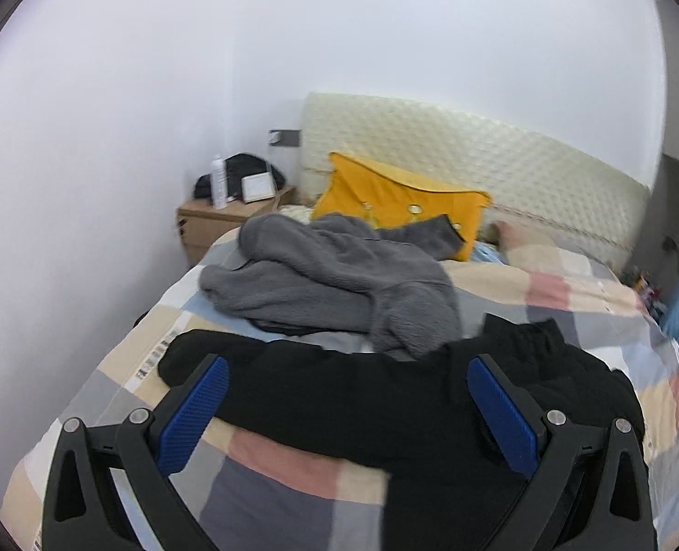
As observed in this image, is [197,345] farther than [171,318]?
No

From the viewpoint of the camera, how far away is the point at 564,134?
82.7 cm

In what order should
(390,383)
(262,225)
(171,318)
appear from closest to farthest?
(390,383)
(171,318)
(262,225)

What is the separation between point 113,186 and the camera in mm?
730

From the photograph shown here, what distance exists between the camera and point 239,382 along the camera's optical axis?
1.357 ft

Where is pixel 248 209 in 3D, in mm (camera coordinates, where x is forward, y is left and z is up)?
(1078, 364, 263)

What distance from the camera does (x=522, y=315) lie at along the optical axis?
0.65m

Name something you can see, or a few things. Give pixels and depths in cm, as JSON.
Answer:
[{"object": "quilted headboard", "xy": [489, 155], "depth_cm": 94.2}, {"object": "checked bedcover", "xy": [558, 289], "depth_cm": 69.9}, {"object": "wooden nightstand", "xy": [213, 220], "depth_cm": 105.4}, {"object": "large black padded garment", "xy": [374, 399], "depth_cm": 38.7}, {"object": "yellow pillow", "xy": [397, 197], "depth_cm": 99.6}, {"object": "grey fleece garment", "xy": [332, 270], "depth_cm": 62.6}]

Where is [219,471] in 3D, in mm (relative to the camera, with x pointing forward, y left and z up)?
(316, 178, -288)

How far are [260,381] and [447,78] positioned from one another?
4.019 feet

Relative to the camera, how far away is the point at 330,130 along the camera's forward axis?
1.06 metres

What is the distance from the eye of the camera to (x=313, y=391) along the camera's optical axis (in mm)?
395

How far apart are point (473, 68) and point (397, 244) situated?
0.85 metres

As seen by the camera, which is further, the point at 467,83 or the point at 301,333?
the point at 467,83

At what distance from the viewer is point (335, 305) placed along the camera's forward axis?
0.59 meters

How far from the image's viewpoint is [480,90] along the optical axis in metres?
0.88

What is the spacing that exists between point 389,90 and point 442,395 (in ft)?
3.72

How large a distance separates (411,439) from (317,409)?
0.471 ft
